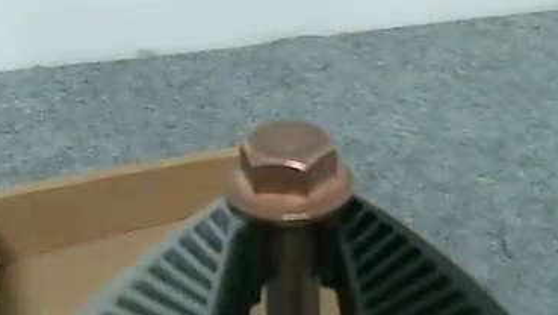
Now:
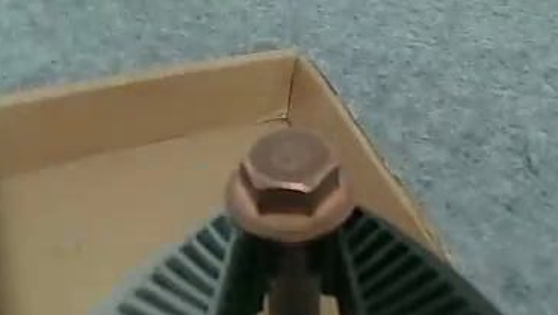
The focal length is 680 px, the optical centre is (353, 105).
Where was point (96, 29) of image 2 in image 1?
[109, 117]
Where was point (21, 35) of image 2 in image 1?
[41, 123]
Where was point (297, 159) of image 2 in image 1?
moved
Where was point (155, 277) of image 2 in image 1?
on the gripper
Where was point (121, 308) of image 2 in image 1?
on the gripper
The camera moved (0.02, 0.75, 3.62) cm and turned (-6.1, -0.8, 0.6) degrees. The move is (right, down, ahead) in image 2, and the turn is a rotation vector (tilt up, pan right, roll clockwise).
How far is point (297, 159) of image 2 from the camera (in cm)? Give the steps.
In image 1: it moved, so can't triangulate
Depth ≈ 11.6 cm
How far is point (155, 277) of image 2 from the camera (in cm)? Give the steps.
In image 1: it moves with the camera, so can't triangulate
Depth ≈ 9.7 cm
